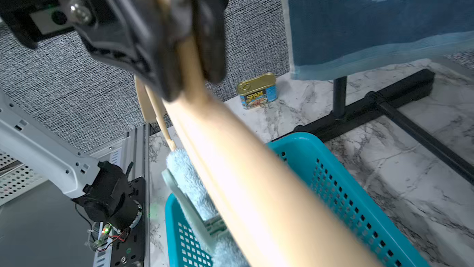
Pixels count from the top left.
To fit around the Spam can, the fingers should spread 0.093m.
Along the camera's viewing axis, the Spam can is 0.586m out.
